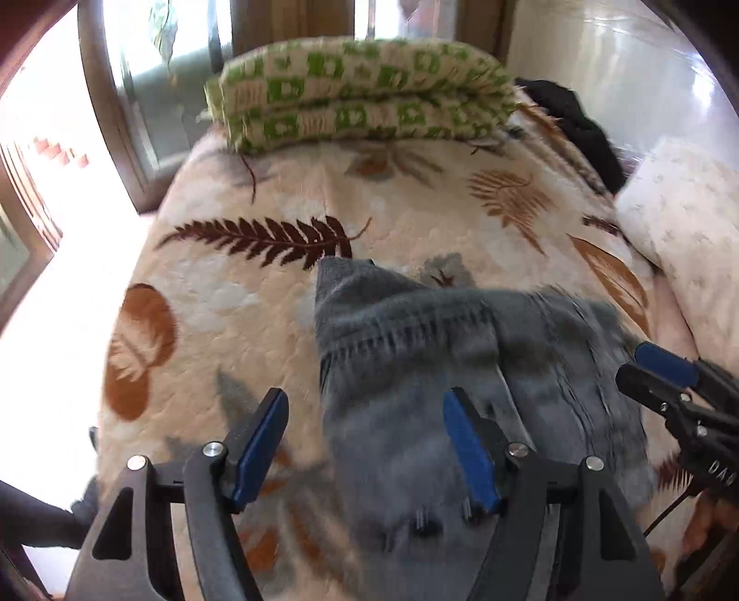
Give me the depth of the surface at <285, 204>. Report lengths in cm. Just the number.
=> 26.3
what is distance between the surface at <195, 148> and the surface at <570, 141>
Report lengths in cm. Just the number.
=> 71.3
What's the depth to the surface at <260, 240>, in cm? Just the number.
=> 23.8
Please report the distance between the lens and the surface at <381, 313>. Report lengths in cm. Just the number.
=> 14.6
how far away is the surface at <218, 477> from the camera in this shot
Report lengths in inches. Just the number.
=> 2.5
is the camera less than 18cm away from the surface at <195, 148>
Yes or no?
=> No.
